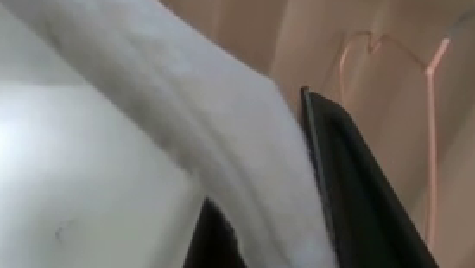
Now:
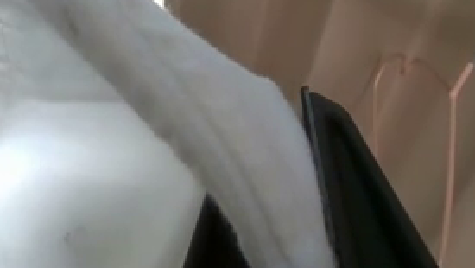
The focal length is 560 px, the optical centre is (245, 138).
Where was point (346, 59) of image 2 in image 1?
[310, 39]
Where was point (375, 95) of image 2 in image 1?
[341, 75]
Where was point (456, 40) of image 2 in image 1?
[423, 13]
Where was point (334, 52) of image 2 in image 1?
[297, 33]
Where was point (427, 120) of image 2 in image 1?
[397, 97]
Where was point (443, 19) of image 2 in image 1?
out of view
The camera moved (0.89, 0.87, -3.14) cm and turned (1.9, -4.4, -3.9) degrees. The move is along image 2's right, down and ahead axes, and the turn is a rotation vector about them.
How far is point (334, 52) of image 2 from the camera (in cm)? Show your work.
Same point in image 1: (297, 33)
Lens distortion: small
Corrected for the turn = (297, 33) rotated by (-1.9, 4.4, 3.9) degrees = (347, 56)
Disparity in x = 347 - 334 = 13 px
Pixels from centre = 347 - 245 = 102 px
Depth = (focal length × move right - pixels from centre × move ahead) / disparity = (560 × 0.89 - 102 × (-3.14)) / 13 = (498.4 - (-320.28)) / 13 = 818.68 / 13 = 63.0 cm
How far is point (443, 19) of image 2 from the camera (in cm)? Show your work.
Same point in image 1: out of view, so can't triangulate
Depth ≈ 57.2 cm
